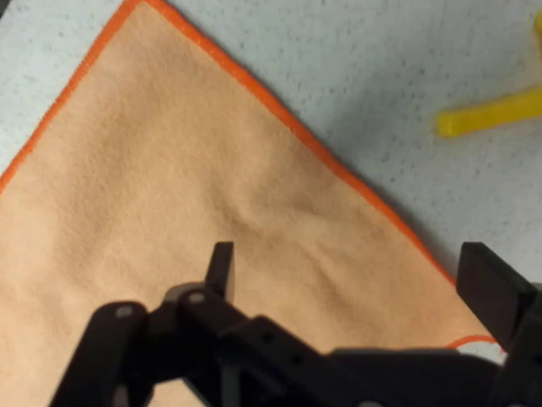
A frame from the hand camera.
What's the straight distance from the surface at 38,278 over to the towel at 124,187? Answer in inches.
3.1 inches
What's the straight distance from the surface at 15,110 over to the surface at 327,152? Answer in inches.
6.2 inches
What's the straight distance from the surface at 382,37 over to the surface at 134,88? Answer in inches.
4.7 inches
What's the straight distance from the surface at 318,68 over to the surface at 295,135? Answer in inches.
1.3 inches
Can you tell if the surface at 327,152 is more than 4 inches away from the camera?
yes
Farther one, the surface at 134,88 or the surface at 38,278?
the surface at 38,278
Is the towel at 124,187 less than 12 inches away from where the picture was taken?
yes
